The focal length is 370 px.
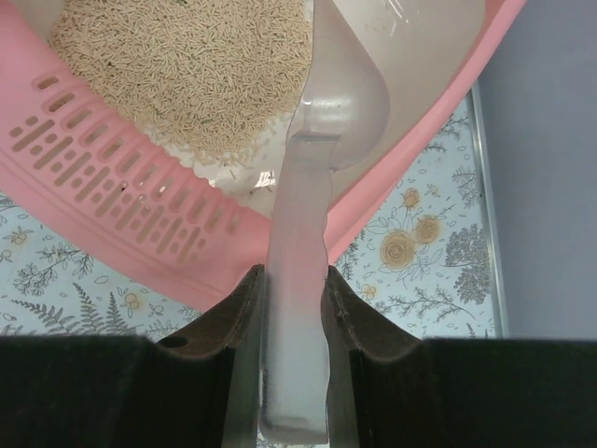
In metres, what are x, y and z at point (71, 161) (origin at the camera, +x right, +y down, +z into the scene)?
(-0.129, -0.038, 0.206)

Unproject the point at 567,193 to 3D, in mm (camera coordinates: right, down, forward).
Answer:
(266, -34, 358)

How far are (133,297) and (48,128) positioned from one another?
15.2 centimetres

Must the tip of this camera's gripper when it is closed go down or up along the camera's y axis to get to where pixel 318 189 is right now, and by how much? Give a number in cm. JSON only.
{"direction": "up", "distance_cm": 3.6}

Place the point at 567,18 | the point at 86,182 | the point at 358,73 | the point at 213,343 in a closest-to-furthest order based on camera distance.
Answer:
1. the point at 213,343
2. the point at 358,73
3. the point at 86,182
4. the point at 567,18

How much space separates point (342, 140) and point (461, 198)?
0.283 m

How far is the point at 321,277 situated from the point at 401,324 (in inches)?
10.95

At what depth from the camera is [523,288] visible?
430mm

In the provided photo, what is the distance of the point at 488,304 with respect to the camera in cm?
41.7

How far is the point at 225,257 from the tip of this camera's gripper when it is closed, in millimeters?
94

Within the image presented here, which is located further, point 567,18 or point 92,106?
point 567,18

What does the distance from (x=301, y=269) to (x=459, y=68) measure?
17.1 centimetres

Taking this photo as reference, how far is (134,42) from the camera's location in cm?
27.5

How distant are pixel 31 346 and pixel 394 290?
0.370 m

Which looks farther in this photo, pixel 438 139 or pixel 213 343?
pixel 438 139

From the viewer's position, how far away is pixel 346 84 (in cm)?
16.0

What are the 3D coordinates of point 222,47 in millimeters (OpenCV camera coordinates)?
(-64, -150, 303)

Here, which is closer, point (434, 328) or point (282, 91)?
point (282, 91)

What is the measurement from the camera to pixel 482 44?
22.0 cm

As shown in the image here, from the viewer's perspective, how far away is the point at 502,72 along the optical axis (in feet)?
1.298

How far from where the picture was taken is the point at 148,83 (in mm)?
285

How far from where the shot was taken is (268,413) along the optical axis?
11.7cm

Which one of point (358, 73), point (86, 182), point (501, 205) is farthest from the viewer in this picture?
point (501, 205)

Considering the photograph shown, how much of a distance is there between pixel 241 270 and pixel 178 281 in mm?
40

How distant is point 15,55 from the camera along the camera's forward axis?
7.71 inches

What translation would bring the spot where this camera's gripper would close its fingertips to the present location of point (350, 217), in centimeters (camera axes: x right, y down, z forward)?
(3.5, -2.6, 9.1)

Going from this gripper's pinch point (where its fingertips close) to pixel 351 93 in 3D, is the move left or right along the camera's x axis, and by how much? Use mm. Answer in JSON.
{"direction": "right", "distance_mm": 24}
